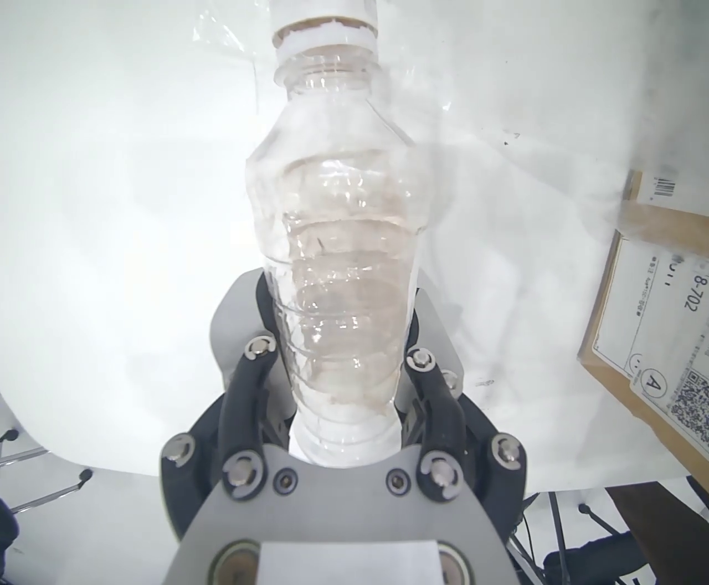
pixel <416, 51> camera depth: 0.112m
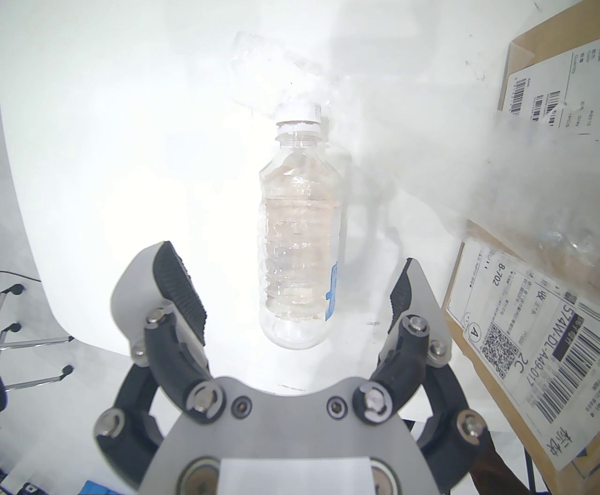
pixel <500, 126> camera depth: 0.153m
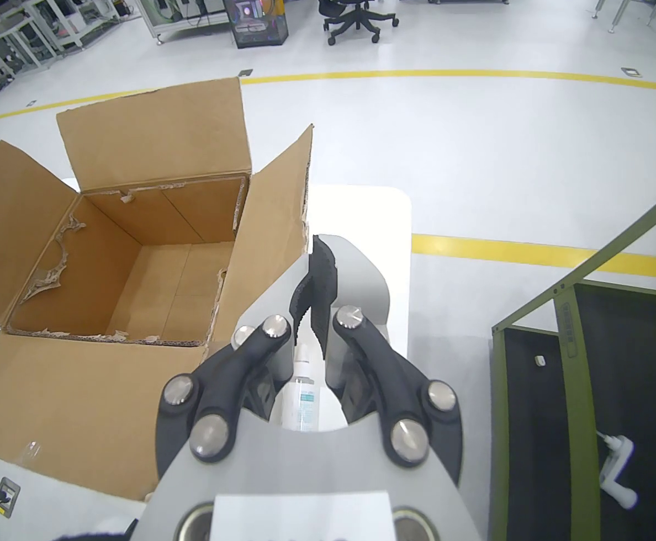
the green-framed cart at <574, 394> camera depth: 0.478m
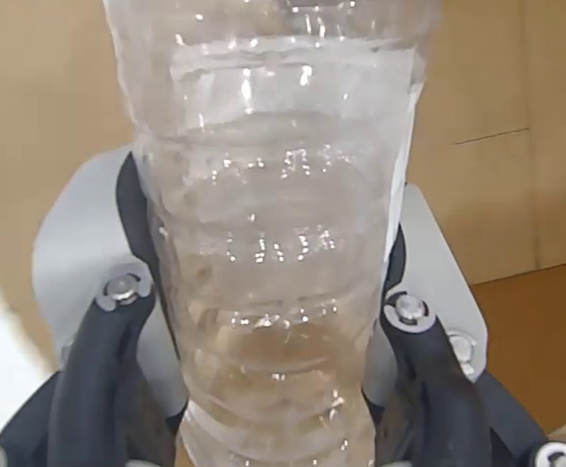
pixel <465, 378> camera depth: 0.079m
